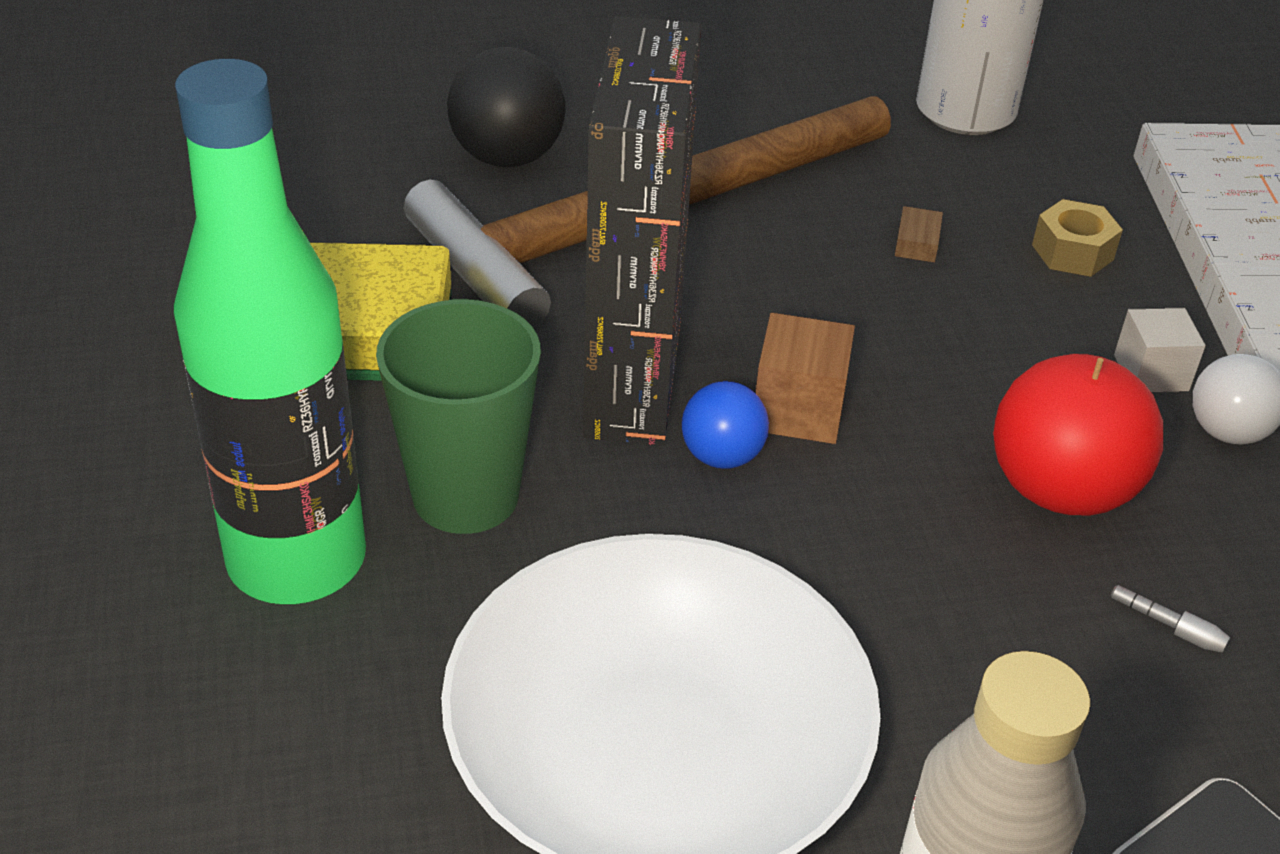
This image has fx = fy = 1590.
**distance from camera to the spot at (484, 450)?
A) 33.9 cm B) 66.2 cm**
B

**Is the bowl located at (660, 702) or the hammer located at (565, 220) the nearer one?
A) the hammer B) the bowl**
B

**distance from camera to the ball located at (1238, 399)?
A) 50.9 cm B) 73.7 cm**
B

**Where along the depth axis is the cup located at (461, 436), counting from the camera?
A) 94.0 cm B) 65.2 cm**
B

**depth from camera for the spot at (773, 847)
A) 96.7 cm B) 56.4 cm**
B

